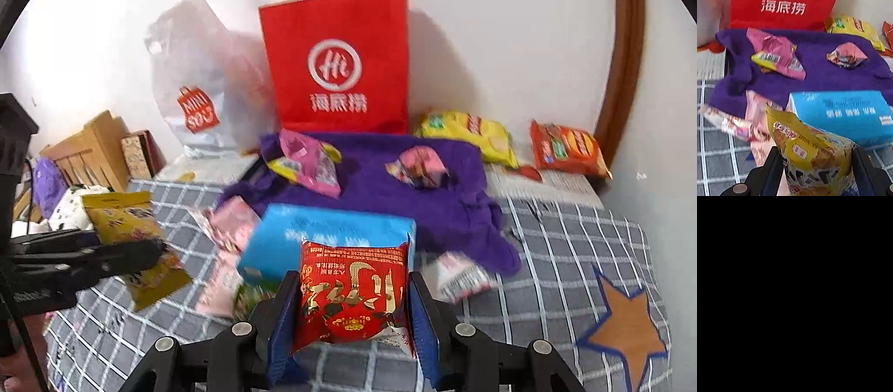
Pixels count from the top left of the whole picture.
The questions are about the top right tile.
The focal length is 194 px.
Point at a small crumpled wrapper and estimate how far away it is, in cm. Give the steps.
Pixel: (846, 55)
Edges: (838, 45), (853, 67)
Size in pixels = sqrt((853 - 838)**2 + (67 - 45)**2) = 27 px
Real size ~ 5.5 cm
Distance from the camera = focal length * real size / size in pixels = 194 * 5.5 / 27 = 39.5 cm
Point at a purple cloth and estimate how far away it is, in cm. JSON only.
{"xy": [821, 75], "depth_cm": 38.2}
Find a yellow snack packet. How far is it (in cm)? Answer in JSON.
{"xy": [815, 161], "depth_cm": 9.1}
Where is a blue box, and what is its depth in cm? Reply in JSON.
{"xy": [846, 117], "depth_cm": 25.2}
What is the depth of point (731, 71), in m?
0.29
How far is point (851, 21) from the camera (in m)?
0.52
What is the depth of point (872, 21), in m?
0.60
